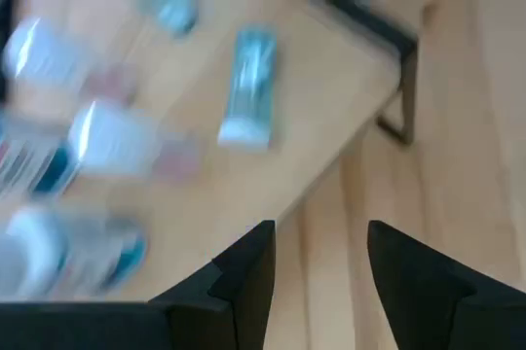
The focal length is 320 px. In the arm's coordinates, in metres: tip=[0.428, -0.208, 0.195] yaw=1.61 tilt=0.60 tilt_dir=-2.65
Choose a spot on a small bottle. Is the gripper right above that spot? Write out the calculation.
Small bottle: at (51, 61)
Spot straight below the gripper: (366, 234)
Offset right in the picture ≈ -0.150 m
Offset up in the picture ≈ 0.094 m
Picture right, in the arm's axes = (cos(yaw), sin(yaw)) = (cos(1.61), sin(1.61)) = (-0.039, 0.999)
Picture up, in the arm's axes = (-sin(yaw), cos(yaw)) = (-0.999, -0.039)
Move = offset right * picture right + offset up * picture up = -0.150 * (-0.039, 0.999) + 0.094 * (-0.999, -0.039) = (-0.088, -0.154) m
Goal = tip + move = (0.428, -0.208) + (-0.088, -0.154) = (0.340, -0.362) m
Length of the move = sqrt((-0.088)^2 + (-0.154)^2) = 0.177 m
Lined up (within 0.02 m)? 0.177 >= 0.02, so no
